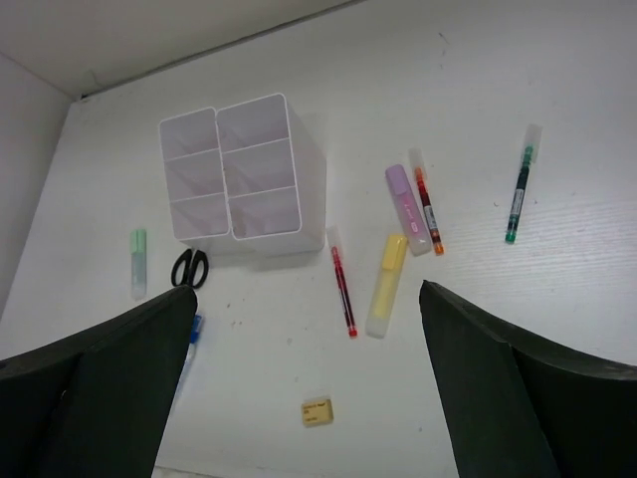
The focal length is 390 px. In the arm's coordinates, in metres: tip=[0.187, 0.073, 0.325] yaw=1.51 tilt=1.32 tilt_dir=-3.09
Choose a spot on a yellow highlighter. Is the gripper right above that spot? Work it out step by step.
Yellow highlighter: at (388, 279)
Going straight down, the gripper lands at: (437, 369)
Gap right in the picture ≈ -0.039 m
Gap up in the picture ≈ 0.100 m
Picture right, in the arm's axes = (cos(yaw), sin(yaw)) = (cos(1.51), sin(1.51)) = (0.061, 0.998)
Picture up, in the arm's axes = (-sin(yaw), cos(yaw)) = (-0.998, 0.061)
Move = gap right · picture right + gap up · picture up = -0.039 · (0.061, 0.998) + 0.100 · (-0.998, 0.061) = (-0.102, -0.033) m
Goal = tip + move = (0.187, 0.073) + (-0.102, -0.033) = (0.085, 0.040) m
Distance to move = √((-0.102)² + (-0.033)²) = 0.107 m
Lined up (within 0.02 m)? 0.107 ≥ 0.02, so no
